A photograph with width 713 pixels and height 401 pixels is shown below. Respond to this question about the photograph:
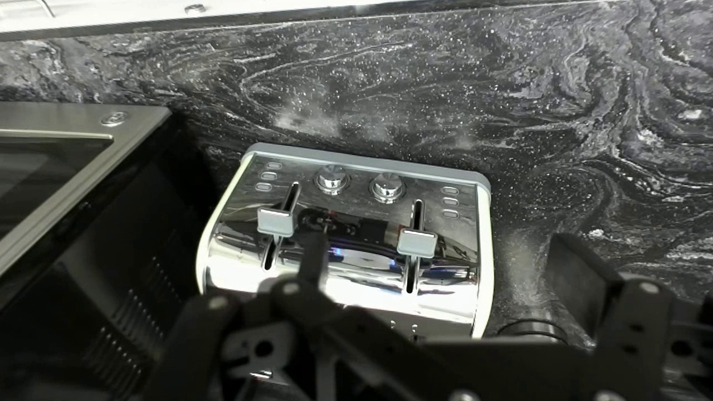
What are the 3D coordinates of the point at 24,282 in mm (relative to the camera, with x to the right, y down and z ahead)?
(-226, 54, 276)

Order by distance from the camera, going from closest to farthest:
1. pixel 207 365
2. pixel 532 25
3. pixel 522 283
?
pixel 207 365, pixel 532 25, pixel 522 283

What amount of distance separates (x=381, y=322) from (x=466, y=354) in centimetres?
2.0

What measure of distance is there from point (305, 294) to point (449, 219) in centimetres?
29.8

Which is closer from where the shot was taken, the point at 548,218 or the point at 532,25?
the point at 532,25

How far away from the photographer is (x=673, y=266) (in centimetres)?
49.6

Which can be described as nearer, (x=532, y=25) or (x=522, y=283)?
(x=532, y=25)

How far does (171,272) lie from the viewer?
43.2 centimetres

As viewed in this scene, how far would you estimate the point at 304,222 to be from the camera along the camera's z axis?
37.6 cm

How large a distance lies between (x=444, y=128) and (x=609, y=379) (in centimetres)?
36.8

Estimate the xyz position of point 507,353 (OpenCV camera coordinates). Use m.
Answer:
(0.033, 0.034, 0.092)

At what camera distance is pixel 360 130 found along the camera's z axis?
1.436ft

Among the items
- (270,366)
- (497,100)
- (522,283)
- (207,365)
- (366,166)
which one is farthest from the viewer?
(522,283)

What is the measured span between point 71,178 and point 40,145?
7.9cm

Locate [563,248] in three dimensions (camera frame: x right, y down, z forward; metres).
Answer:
(0.074, 0.017, 0.148)

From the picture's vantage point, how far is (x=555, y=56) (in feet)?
1.180

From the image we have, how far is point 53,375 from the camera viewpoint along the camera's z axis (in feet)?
0.976

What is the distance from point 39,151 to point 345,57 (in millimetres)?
297

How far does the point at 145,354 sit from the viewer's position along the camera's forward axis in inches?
15.44

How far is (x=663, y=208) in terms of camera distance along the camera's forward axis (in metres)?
0.446

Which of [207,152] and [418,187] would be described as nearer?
[418,187]

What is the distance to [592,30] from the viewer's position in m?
0.342

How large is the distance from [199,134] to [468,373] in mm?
455
